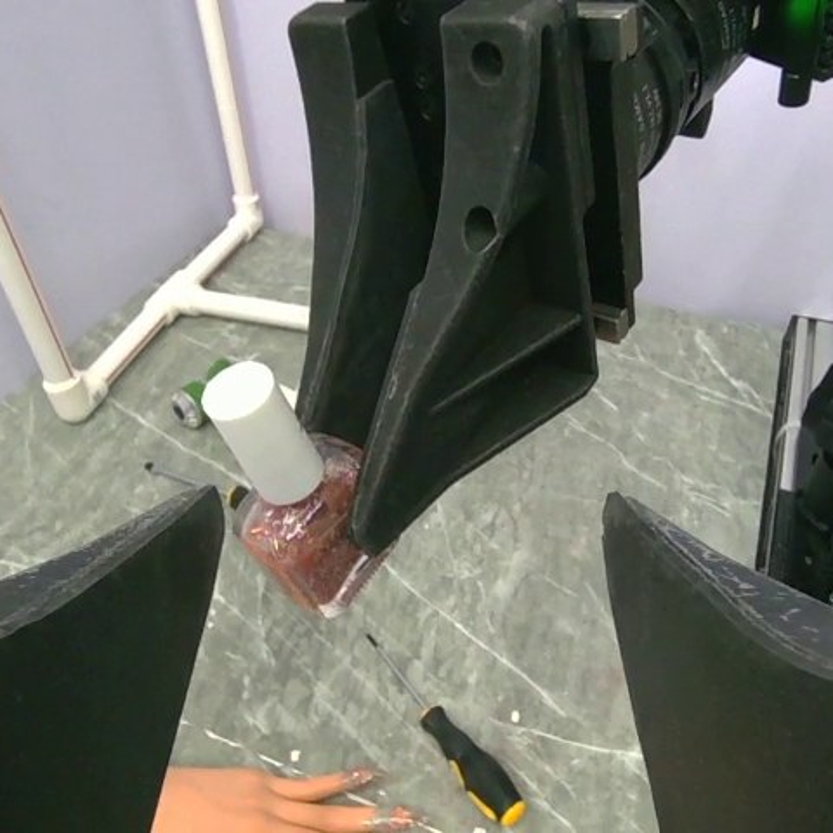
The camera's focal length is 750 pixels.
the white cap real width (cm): 1.5
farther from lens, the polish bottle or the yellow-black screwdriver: yellow-black screwdriver
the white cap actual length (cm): 3.3
